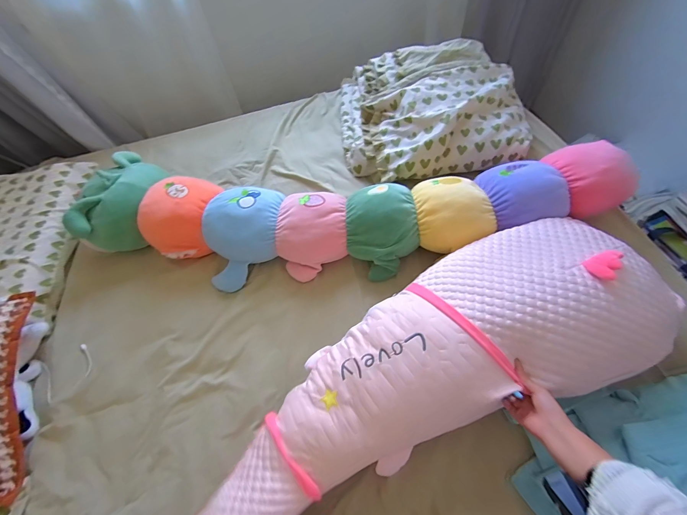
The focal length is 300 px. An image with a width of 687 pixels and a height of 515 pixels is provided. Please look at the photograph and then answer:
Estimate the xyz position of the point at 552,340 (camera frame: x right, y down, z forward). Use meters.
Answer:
(0.368, 0.146, 0.537)

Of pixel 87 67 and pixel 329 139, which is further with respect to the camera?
pixel 87 67

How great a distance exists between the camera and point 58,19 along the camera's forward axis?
111.5 centimetres

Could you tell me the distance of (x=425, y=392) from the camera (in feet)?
1.758

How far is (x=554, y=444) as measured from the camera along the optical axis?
453 mm

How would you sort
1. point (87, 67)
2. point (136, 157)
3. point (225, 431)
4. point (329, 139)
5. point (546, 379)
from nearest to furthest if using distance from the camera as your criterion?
1. point (546, 379)
2. point (225, 431)
3. point (136, 157)
4. point (329, 139)
5. point (87, 67)

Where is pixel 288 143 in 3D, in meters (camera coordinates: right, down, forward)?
(-0.205, -0.422, 1.130)

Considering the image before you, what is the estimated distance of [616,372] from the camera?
53.9 cm

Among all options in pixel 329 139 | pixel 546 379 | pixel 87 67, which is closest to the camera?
pixel 546 379

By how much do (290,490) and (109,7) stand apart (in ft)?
5.358

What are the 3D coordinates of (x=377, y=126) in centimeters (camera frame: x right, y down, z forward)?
(11.0, -42.2, 98.0)

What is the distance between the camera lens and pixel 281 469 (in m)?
0.548

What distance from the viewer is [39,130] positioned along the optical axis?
134.4cm

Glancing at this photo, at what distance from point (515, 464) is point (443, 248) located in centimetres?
46.2

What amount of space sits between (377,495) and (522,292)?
47.9 centimetres

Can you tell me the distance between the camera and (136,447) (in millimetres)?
666

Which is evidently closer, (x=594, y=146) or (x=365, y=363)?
(x=365, y=363)

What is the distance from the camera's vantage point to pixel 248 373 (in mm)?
727

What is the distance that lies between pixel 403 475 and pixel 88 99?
1.808 metres

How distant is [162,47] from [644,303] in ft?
5.664

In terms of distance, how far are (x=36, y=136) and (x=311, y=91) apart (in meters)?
1.276

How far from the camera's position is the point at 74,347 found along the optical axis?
772 millimetres

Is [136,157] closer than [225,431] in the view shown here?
No
